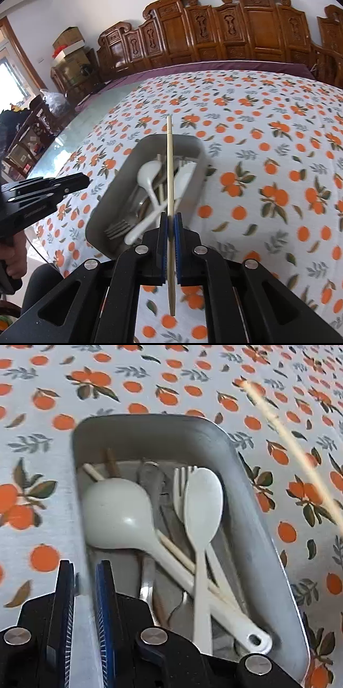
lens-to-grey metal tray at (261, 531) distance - 23 centimeters
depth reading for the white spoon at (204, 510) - 26 centimeters
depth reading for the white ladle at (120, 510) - 22 centimeters
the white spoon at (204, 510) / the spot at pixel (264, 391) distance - 24 centimeters
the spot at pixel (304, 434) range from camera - 39 centimeters
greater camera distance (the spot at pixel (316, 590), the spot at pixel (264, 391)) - the spot at pixel (264, 391)
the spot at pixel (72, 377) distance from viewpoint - 33 centimeters
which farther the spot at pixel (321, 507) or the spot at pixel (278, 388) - the spot at pixel (278, 388)
